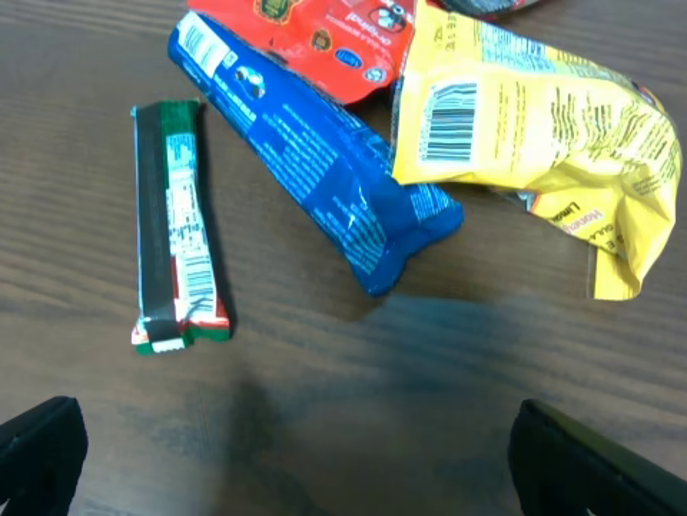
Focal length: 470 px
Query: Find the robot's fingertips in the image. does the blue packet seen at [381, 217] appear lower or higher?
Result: Higher.
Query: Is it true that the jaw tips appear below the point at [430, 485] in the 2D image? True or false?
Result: False.
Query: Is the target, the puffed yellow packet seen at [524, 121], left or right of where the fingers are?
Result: Right.
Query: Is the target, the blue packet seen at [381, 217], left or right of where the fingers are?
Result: Right.
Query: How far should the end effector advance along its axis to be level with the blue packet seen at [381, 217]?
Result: 10.3 cm.
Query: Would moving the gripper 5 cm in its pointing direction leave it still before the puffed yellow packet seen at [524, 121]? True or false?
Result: True.
